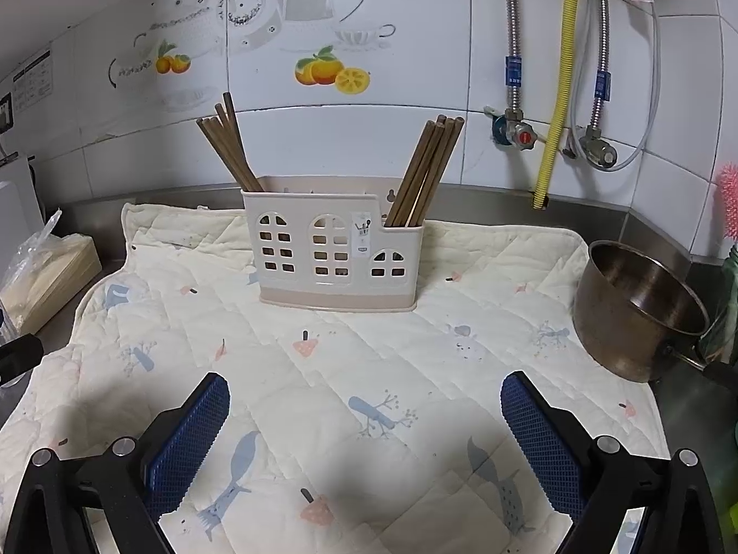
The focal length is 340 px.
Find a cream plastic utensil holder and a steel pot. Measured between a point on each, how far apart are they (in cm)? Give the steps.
Cream plastic utensil holder: pixel (322, 250), depth: about 35.5 cm
Steel pot: pixel (639, 320), depth: about 24.4 cm
Gap in the image plane: about 31.6 cm
Depth gap = 35.5 - 24.4 = 11.1 cm
Distance = sqrt(gap in the image plane^2 + depth gap^2) = sqrt(31.6^2 + 11.1^2) = 33.5 cm
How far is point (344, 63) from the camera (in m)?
0.375
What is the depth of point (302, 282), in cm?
38.1
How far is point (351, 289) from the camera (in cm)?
38.1
